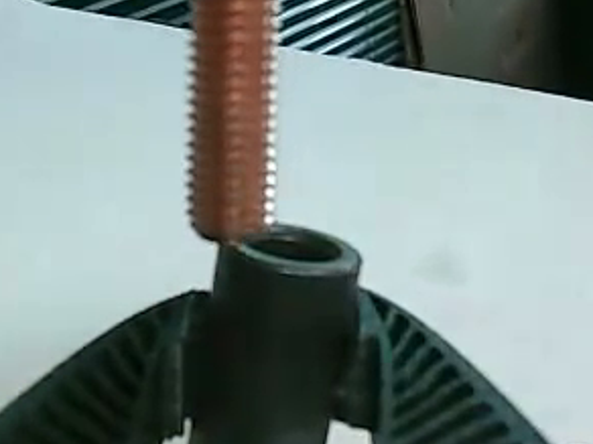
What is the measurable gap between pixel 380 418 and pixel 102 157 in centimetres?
37.4

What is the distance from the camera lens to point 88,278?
1.170 ft

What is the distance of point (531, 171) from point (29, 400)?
13.29 inches

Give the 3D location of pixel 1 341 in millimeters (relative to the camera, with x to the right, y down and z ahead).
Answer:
(-103, 42, 324)

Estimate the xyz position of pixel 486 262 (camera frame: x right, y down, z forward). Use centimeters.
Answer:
(7.1, 1.5, 34.5)

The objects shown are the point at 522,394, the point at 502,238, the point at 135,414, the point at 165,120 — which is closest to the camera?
the point at 135,414

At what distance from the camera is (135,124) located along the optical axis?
49.1 centimetres

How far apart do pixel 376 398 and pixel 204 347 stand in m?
0.024

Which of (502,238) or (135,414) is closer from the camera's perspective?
(135,414)

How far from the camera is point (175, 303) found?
0.406 feet

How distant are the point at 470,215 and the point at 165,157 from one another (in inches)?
6.25

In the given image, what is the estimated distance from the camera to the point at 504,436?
0.099m

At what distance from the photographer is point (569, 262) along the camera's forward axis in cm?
34.2

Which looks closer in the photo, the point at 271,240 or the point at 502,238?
the point at 271,240

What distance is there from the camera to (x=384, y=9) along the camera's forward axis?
1.259 metres

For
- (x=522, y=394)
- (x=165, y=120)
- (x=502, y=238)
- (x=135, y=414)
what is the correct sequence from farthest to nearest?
(x=165, y=120), (x=502, y=238), (x=522, y=394), (x=135, y=414)

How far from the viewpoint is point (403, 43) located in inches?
51.75

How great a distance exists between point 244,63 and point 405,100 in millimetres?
408

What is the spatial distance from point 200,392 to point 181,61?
47.5cm

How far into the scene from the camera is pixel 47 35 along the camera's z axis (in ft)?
2.119

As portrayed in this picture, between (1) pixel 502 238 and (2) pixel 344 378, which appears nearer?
(2) pixel 344 378

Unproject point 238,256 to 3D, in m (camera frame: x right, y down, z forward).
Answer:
(-0.007, 0.004, 0.114)

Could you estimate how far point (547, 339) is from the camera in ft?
0.990
